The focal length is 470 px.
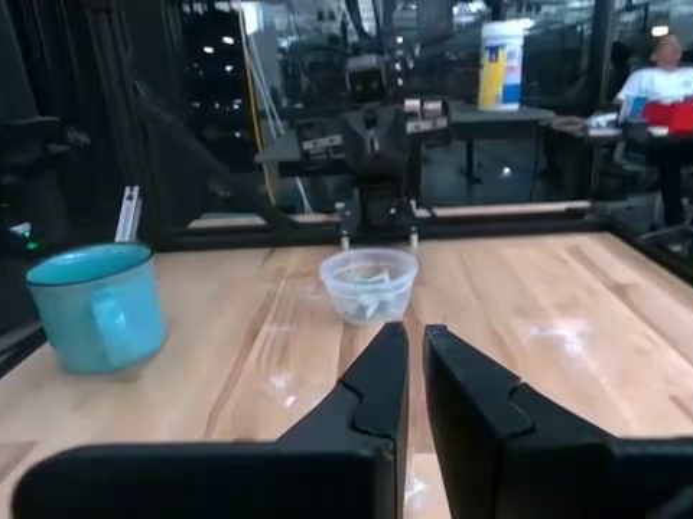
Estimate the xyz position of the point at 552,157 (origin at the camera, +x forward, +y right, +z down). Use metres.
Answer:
(2.503, 1.134, -0.560)

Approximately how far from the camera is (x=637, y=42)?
2.983 meters

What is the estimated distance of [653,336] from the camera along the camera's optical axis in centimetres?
43.2

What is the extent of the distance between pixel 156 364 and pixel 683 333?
0.512 meters

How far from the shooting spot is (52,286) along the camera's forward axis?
15.97 inches

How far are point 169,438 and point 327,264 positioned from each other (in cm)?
24.1

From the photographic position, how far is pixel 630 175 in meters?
2.634

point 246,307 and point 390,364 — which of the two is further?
point 246,307

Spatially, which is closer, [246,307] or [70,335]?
[70,335]

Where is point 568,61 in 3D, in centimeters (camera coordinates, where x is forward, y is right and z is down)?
(300.2, 147.1, -131.7)

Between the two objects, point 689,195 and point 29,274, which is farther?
point 689,195

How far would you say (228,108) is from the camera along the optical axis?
10.429 ft

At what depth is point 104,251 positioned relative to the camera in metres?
0.496

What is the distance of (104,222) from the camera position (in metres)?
0.755

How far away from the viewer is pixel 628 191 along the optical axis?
8.794 ft

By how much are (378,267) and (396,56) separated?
11.06 inches

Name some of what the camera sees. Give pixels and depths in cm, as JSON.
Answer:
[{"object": "teal mug", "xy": [97, 306], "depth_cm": 40.8}]

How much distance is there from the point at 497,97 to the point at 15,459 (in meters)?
1.265
